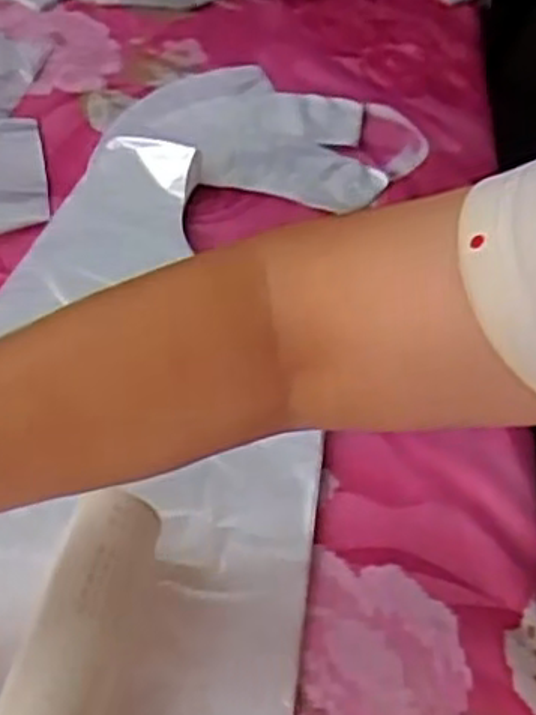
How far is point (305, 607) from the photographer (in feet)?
1.368

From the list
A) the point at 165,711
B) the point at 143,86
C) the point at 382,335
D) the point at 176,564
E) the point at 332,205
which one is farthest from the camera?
the point at 143,86

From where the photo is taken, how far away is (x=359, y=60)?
0.751 m

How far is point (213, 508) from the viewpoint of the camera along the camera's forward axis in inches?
17.36

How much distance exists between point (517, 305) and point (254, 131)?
40.9cm

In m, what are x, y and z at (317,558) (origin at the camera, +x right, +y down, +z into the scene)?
(0.022, 0.093, 0.436)

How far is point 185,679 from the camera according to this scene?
383 millimetres

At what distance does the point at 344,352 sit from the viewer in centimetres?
31.4

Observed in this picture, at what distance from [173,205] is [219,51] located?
0.193m

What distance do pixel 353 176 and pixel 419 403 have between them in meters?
0.345

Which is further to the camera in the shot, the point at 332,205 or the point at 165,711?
the point at 332,205

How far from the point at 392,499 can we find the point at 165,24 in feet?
1.483

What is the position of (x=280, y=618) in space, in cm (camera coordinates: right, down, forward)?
(0.5, 11.4, 41.1)

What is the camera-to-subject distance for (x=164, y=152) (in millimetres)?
600

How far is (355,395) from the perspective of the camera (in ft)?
1.060

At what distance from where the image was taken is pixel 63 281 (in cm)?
52.7

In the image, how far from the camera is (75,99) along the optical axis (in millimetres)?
663

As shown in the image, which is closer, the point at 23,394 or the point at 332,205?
the point at 23,394

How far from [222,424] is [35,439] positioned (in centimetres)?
6.6

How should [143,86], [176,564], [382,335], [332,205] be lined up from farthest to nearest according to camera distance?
1. [143,86]
2. [332,205]
3. [176,564]
4. [382,335]

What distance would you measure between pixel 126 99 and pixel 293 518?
364mm

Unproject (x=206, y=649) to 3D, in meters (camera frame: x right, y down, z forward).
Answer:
(-0.026, 0.124, 0.394)
